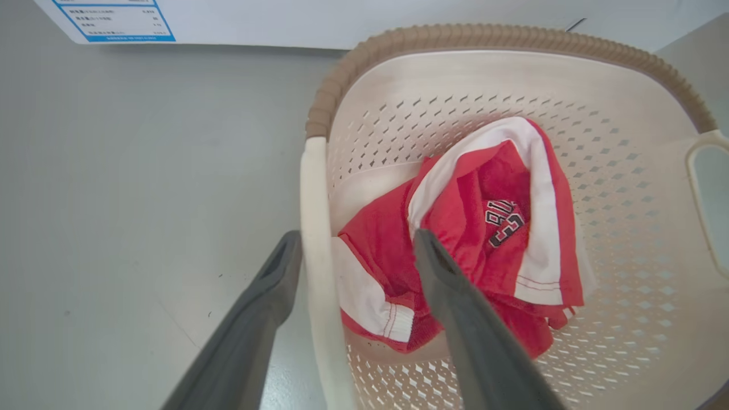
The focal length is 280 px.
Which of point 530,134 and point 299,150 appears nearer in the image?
point 530,134

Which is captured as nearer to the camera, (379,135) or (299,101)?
(379,135)

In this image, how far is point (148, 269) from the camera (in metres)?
0.25

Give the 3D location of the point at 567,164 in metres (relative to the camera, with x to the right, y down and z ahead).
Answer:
(0.186, -0.031, 0.249)

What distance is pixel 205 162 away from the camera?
272 mm

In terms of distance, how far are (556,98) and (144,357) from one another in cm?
39.7

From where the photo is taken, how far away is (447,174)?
8.00 inches

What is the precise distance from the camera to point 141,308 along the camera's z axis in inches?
9.44

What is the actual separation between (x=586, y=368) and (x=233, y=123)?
0.38 meters

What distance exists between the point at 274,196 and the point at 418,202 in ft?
0.48

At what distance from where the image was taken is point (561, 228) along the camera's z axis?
8.05 inches

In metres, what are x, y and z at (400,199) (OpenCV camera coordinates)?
(0.031, 0.001, 0.227)

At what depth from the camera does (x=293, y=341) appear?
25.9cm

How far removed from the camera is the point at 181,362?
0.781 feet

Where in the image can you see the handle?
(316,228)

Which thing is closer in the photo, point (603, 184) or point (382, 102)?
point (382, 102)

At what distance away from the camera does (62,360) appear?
0.720 ft

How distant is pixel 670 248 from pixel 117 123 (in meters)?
0.49
